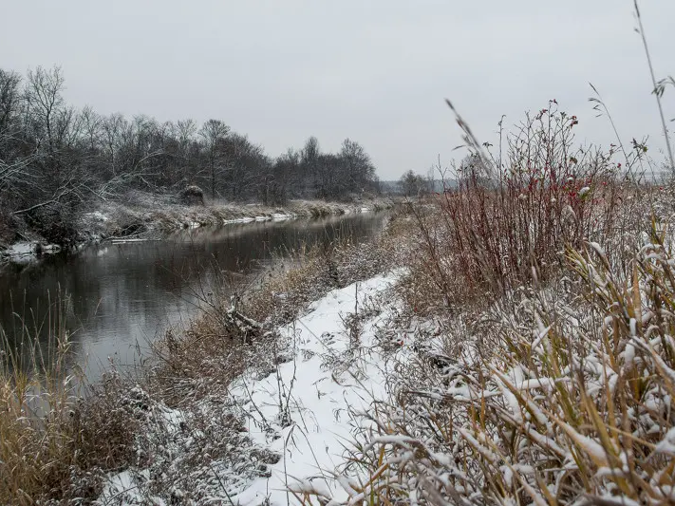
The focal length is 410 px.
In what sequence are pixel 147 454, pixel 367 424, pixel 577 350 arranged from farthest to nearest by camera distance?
1. pixel 147 454
2. pixel 367 424
3. pixel 577 350

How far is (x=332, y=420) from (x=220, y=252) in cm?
1352

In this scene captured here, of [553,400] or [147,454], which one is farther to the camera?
[147,454]

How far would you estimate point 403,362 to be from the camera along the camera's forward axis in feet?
10.9

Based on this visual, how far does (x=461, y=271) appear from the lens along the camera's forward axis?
3924 millimetres

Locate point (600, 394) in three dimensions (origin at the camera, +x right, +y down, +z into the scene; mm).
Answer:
(667, 359, 1036)

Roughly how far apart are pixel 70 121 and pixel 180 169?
12.4 metres

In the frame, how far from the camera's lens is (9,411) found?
3.35 metres

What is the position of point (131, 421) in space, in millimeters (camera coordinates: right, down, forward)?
(-1686, 1376, 3381)

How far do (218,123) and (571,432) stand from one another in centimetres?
5498

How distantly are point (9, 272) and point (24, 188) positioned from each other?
9.20 m

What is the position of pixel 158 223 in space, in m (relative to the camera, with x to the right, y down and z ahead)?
(-11.95, -1.96, 27.51)

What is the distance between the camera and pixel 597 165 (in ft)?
11.7

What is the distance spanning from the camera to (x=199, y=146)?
48.5 meters

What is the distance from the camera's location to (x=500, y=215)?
3590 mm

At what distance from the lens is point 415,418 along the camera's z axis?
5.84 feet

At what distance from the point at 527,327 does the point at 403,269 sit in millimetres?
5349

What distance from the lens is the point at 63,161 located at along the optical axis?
77.4ft

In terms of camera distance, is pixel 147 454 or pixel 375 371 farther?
pixel 375 371

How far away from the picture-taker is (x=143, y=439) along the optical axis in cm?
313

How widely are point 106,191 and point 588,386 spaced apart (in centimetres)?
3097

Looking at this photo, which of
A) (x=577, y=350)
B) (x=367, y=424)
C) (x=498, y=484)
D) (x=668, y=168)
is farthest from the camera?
(x=668, y=168)

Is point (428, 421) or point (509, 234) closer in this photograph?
point (428, 421)
